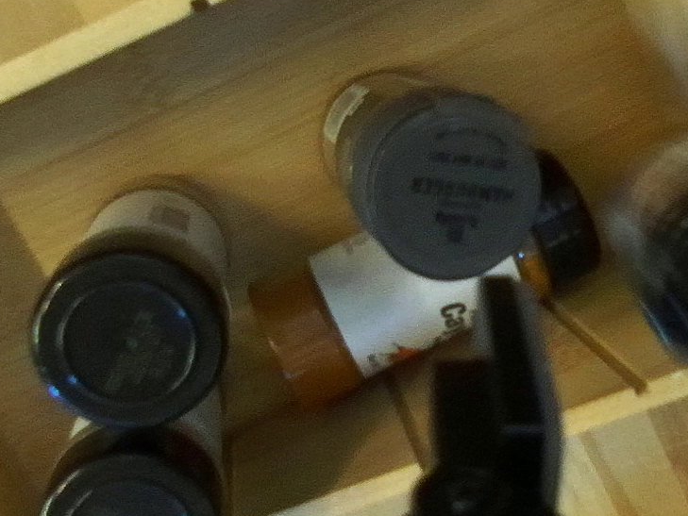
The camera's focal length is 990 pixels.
Depth reading at pixel (x=131, y=379)? Round it. Tell me briefly.
The range from the camera to pixel (x=131, y=379) is 23 cm.
Depth reading at pixel (x=422, y=302)? Round it. Tell me briefly.
The range from the camera to pixel (x=422, y=302) is 30 cm.
Depth reading at pixel (x=408, y=92)? Round it. Tell me briefly.
The range from the camera to pixel (x=408, y=92) is 24 cm.
Depth reading at pixel (x=394, y=345)? Round it. Tell me briefly.
The range from the camera to pixel (x=394, y=345) is 31 cm.
Depth reading at pixel (x=430, y=200)? Round it. Tell me briefly.
The range from the camera to pixel (x=430, y=200) is 23 cm.
Depth reading at pixel (x=677, y=282)? Round it. Tell me briefly.
The range from the camera to pixel (x=677, y=282) is 25 cm.
